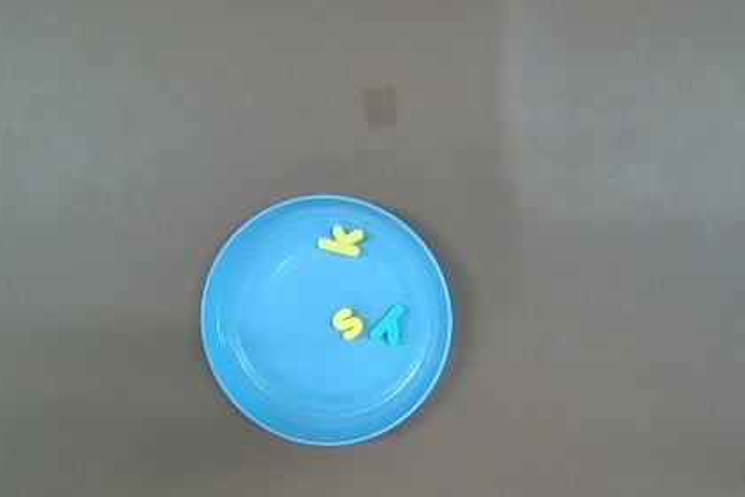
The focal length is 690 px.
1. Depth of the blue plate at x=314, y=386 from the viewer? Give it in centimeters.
56.1cm, roughly.
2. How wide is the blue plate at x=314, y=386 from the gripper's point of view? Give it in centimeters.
Close to 19.7cm.
